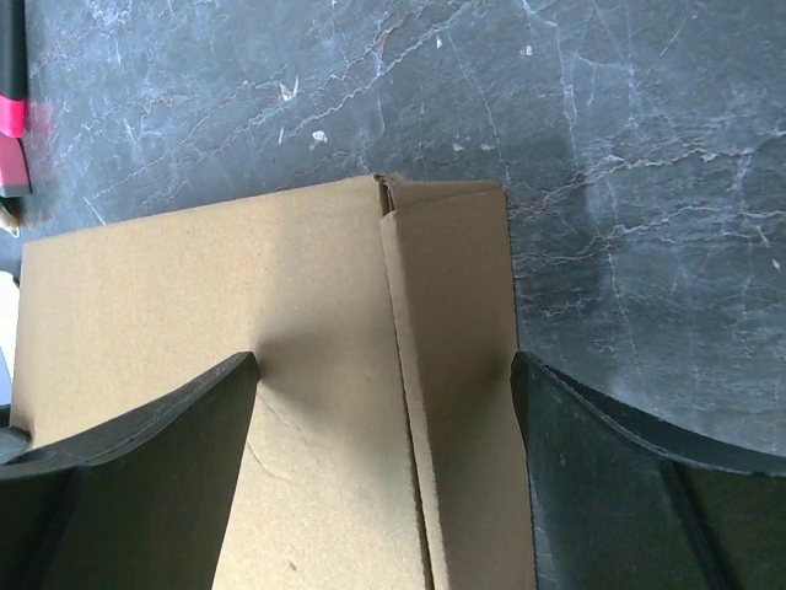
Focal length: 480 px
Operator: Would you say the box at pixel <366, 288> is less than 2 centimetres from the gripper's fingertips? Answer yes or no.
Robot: No.
